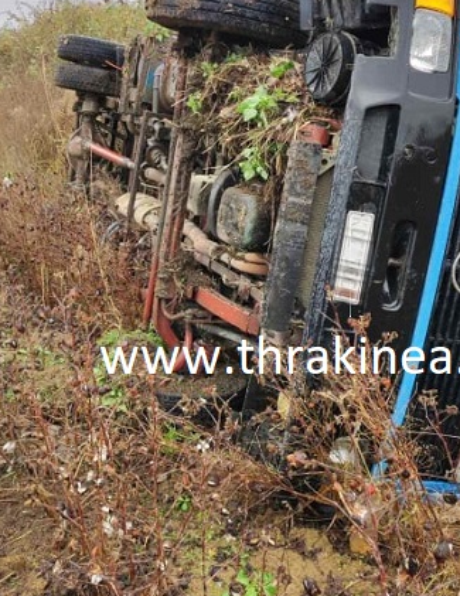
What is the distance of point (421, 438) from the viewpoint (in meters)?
2.51

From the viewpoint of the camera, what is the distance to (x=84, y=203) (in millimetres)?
4857

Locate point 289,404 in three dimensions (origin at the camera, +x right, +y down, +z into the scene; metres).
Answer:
(0.19, 0.34, 2.40)

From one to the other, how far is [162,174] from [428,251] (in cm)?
225

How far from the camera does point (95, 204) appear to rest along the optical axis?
17.2ft

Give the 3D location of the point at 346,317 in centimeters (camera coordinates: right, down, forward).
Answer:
(37, 6, 233)

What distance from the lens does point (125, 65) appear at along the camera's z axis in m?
5.10

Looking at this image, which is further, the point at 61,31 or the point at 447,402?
the point at 61,31

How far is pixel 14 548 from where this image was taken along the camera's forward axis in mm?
2532

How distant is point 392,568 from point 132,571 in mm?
785

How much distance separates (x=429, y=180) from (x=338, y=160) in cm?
29

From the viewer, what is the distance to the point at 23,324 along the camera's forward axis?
9.67 ft

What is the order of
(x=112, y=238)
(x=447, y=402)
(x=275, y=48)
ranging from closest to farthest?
(x=447, y=402)
(x=275, y=48)
(x=112, y=238)

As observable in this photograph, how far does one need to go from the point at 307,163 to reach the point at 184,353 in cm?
122

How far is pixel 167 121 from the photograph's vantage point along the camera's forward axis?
12.2 feet

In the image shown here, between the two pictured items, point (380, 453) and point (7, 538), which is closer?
point (380, 453)

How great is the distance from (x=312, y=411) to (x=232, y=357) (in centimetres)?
110

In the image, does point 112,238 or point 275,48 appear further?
point 112,238

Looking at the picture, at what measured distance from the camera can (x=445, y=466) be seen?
2.55 metres

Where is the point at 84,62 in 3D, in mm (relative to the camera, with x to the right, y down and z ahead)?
(-1194, -1921, 5900)

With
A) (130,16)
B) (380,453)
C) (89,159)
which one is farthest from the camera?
(130,16)

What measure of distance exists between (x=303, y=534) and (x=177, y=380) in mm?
1020

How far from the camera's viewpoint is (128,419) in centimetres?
309
